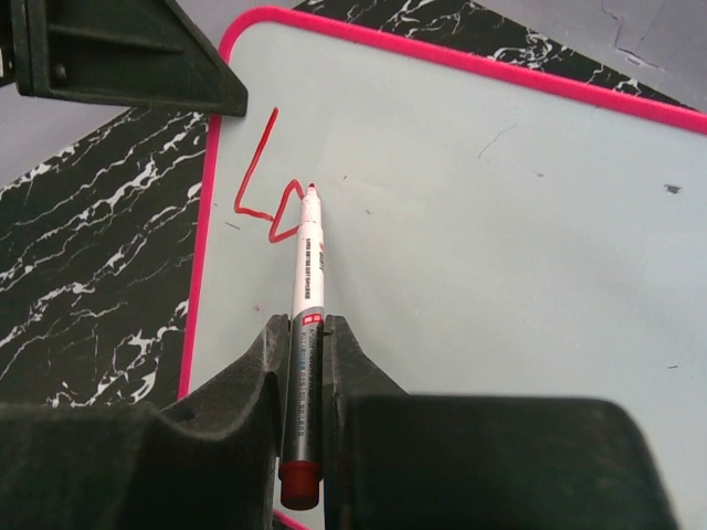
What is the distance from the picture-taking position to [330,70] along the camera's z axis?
197mm

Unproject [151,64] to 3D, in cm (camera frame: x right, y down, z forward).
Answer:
(-8.0, -8.0, 18.7)

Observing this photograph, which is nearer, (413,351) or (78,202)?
(413,351)

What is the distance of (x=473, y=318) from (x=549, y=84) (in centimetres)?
9.6

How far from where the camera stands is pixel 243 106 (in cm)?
21.3

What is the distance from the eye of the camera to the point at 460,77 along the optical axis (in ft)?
0.595

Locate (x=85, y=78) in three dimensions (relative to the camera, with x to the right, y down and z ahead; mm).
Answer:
(-103, -71, 178)

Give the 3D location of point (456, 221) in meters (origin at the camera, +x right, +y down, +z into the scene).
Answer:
(0.042, -0.018, 0.198)

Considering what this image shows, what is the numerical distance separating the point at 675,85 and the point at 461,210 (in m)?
0.466

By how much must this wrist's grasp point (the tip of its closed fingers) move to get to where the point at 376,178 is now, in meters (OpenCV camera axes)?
(0.024, -0.056, 0.056)

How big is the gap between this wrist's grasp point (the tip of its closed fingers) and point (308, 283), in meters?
0.015

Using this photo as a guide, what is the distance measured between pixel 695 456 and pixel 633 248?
90 millimetres

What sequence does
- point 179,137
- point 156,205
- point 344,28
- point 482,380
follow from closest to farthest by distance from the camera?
1. point 344,28
2. point 482,380
3. point 156,205
4. point 179,137

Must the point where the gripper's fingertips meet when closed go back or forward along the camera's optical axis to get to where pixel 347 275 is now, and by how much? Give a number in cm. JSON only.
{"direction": "forward", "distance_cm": 7.5}

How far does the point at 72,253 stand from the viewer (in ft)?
1.391

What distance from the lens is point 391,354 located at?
0.229 metres

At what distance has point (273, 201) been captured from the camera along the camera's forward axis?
0.225 meters

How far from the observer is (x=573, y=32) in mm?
558

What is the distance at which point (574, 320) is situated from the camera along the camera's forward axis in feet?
0.633

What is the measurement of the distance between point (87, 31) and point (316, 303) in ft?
0.425

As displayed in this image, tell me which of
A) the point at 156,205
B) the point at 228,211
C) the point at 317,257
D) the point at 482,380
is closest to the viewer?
the point at 317,257

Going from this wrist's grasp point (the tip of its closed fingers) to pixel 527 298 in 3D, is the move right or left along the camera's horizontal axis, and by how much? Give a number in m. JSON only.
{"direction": "right", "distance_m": 0.085}

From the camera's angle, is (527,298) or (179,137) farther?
(179,137)

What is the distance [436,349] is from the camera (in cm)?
21.9

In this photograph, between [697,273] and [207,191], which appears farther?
[207,191]

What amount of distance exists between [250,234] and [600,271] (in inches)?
6.08

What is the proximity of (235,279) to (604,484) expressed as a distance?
0.229 meters
